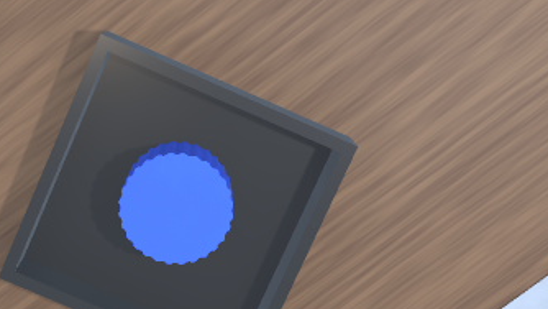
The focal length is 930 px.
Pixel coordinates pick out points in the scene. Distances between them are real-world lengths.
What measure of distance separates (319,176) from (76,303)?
0.127 meters

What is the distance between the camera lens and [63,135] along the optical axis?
41.0 centimetres

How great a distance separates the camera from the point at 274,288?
0.436 m

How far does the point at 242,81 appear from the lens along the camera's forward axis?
0.436 metres

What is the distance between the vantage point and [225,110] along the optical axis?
43.5 centimetres

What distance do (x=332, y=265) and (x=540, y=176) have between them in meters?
0.107

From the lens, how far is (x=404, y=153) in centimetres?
44.8

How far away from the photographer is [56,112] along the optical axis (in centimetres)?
43.2

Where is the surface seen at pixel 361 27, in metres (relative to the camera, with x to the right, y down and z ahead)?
(0.041, -0.059, 0.435)

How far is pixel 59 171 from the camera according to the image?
0.435 metres

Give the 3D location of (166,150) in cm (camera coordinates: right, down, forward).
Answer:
(-4.9, -0.2, 42.0)

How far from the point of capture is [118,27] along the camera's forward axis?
1.401ft
